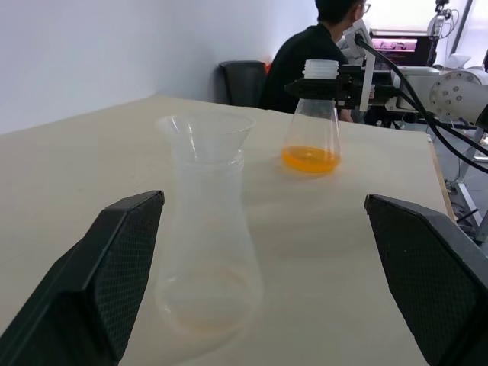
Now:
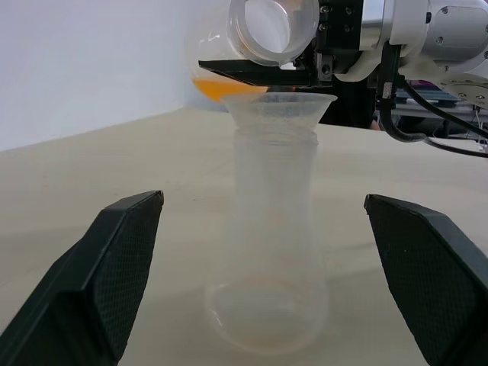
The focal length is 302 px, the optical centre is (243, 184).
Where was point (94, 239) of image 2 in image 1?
on the gripper
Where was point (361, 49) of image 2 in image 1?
moved
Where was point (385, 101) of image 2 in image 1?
moved
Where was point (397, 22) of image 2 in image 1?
moved
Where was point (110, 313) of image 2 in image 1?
on the gripper
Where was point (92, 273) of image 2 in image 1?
on the gripper
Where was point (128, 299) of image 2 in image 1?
on the gripper
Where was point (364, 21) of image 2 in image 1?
moved
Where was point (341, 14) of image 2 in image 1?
moved
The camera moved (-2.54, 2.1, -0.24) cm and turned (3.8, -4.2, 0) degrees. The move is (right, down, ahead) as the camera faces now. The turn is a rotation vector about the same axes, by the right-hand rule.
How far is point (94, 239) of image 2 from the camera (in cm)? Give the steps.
Same point in image 1: it moves with the camera, so can't triangulate
Depth by eye ≈ 6.5 cm
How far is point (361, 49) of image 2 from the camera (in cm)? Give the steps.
Same point in image 1: it moved, so can't triangulate
Depth by eye ≈ 19.1 cm
